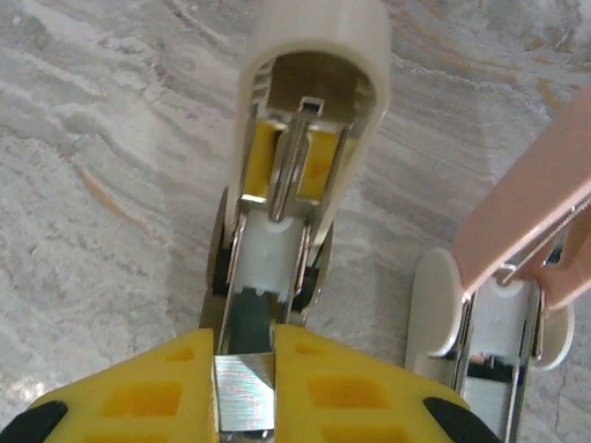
Q1. the move, not forward, that aims the claw at the pink cover at pixel (x=563, y=165)? Round it. Answer in a sentence.
A1. Adjust 5cm to the right and 4cm up.

Q2. Please report the left/right offset of the pink stapler at pixel (x=490, y=307) from the gripper. Round it. Tell me briefly.
A2. For the pink stapler at pixel (x=490, y=307): 6cm to the right.

Q3. How far in front of the end effector tip, along its axis, is the pink stapler at pixel (x=490, y=307)? Round it. Tell me briefly.
A3. About 1cm, forward only.

